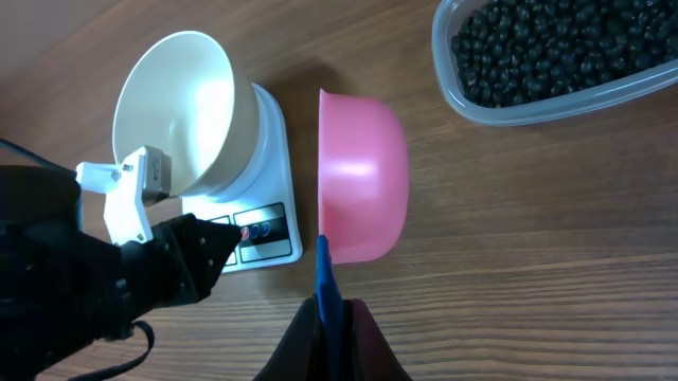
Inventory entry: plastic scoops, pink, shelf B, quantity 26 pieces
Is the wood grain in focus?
Mostly, softer at top left
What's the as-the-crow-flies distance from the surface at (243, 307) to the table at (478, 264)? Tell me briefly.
They're about 0.256 m apart.
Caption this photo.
A pink scoop-like object above a wooden surface, near a white bowl and a clear tub of small black pieces.
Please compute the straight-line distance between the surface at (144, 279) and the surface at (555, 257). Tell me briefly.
roughly 0.310 m
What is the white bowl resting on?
It is resting on a white device that looks like a kitchen scale.
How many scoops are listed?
The entry lists 26 pieces.
